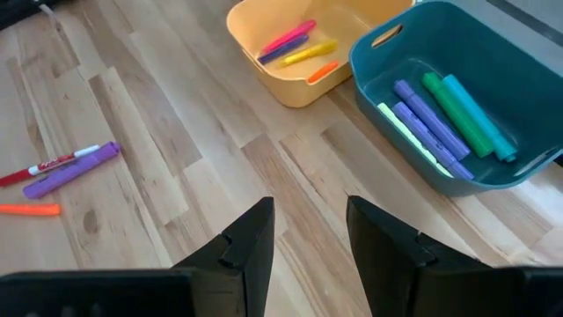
Exercise: find the lateral displacement from the fingertips to the purple marker near (71, 171). A rough figure will do. Tell me briefly.

For the purple marker near (71, 171): 283 mm to the left.

how far is the hand from the yellow bin near (260, 18) at the finger tips
A rough figure will do. Tell me briefly.

Looks like 343 mm.

how much to move the arm left or right and up or down so it lines up with the teal bin near (442, 43)
A rough figure will do. Answer in a sentence.

Jog 182 mm to the right and 65 mm up.

How far past the fingertips, in the pointing direction, is the purple marker near (71, 171)? A rough figure will do. Tell me briefly.

234 mm along the approach axis.

